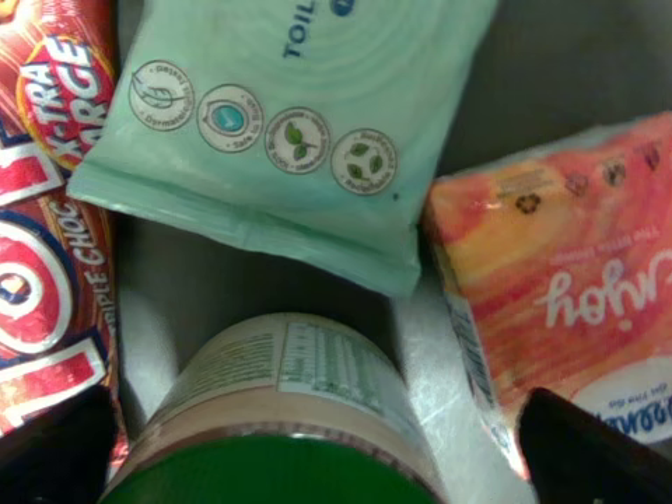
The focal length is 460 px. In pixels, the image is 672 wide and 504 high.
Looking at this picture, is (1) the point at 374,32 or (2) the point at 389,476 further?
(1) the point at 374,32

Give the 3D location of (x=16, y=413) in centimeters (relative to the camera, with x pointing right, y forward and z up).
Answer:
(-8.0, 10.8, -4.0)

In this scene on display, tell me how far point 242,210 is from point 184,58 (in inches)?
1.38

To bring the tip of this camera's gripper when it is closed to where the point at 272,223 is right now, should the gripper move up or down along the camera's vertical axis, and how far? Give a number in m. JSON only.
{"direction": "up", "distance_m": 0.041}

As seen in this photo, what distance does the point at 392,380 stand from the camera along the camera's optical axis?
0.360ft

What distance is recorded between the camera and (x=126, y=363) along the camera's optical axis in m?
0.126

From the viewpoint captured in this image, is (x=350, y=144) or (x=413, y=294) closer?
(x=350, y=144)

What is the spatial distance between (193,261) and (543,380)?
0.297 ft

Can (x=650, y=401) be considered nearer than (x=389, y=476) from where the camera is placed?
No

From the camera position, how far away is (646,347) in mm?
100

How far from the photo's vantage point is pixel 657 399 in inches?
4.04

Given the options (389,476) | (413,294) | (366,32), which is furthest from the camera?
(413,294)

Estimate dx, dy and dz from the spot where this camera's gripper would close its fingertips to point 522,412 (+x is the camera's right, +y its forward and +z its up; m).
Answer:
(0.044, 0.001, 0.001)

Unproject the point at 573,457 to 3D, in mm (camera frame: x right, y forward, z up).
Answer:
(40, 78, -35)

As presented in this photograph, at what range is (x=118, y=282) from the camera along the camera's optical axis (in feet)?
0.398

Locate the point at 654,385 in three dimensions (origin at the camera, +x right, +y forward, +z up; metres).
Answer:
(0.069, 0.102, -0.029)

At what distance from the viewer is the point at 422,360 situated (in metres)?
0.130

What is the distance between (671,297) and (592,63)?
59 mm

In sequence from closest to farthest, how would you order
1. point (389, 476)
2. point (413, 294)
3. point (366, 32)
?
point (389, 476)
point (366, 32)
point (413, 294)

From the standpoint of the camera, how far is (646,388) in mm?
102

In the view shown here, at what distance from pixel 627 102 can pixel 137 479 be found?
0.133 metres

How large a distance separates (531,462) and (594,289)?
38 millimetres

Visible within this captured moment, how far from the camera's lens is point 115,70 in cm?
10.7

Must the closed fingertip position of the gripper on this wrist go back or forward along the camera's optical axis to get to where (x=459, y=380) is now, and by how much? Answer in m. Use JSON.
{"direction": "forward", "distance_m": 0.036}

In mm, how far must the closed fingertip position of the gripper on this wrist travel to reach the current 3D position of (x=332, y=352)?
14

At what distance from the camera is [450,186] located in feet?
0.332

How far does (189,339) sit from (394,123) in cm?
8.0
